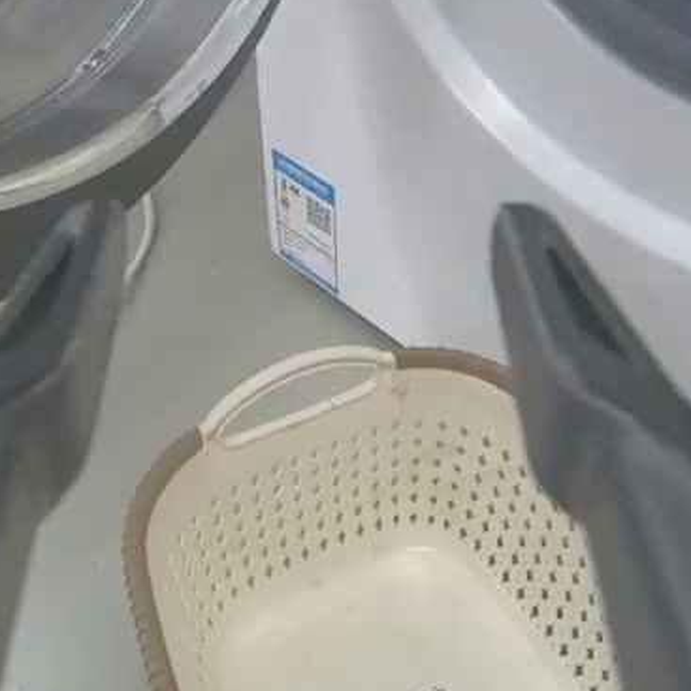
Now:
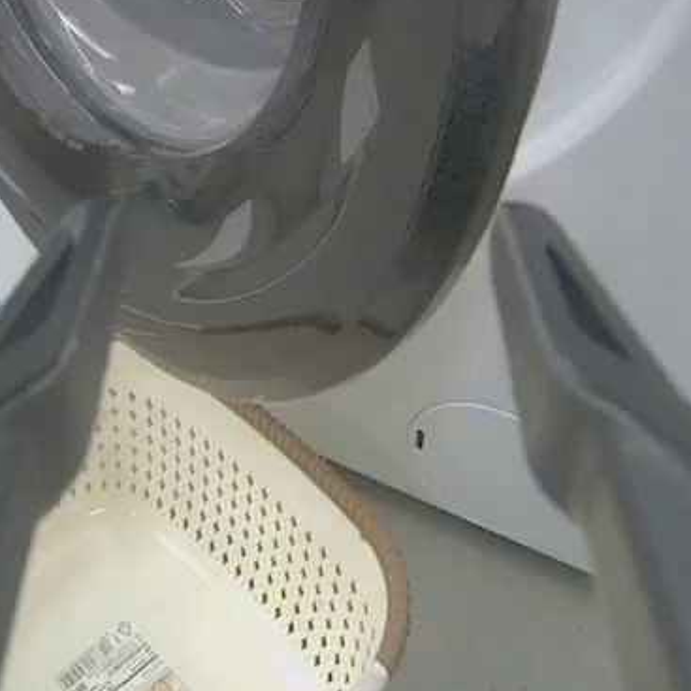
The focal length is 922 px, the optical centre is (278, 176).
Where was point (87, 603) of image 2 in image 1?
[396, 651]
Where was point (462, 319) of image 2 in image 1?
out of view
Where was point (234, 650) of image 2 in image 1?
out of view
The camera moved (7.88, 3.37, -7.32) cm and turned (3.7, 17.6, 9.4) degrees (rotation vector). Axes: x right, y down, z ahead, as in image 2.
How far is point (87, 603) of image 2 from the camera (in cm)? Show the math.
Match in image 1: (396, 651)
Lens distortion: small
Without the rotation = (396, 651) rotated by (-3.7, -17.6, -9.4) degrees = (195, 723)
Disparity in y = 723 - 603 = 120 px
Pixels from centre = 723 - 176 = 547 px
Depth = (focal length * move down - pixels from centre * move ahead) / disparity = (922 * 3.37 - 547 * (-7.32)) / 120 = (3107.14 - (-4004.04)) / 120 = 7111.18 / 120 = 59.3 cm
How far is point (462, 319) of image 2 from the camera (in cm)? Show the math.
Match in image 1: out of view, so can't triangulate
Depth by eye: about 52.5 cm
